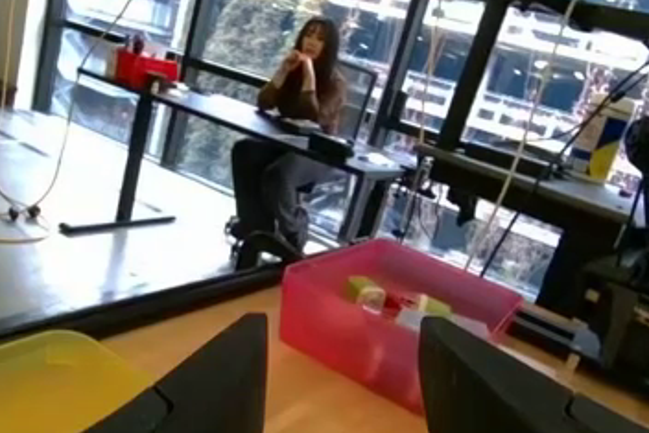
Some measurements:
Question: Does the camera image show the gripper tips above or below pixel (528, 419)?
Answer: Above.

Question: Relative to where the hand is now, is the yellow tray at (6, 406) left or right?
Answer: Left.

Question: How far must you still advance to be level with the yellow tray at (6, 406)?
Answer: 18.1 cm.

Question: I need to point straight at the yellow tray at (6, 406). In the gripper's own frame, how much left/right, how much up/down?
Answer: 16.6 cm left / 14.6 cm down.

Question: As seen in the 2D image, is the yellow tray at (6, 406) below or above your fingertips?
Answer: Below.

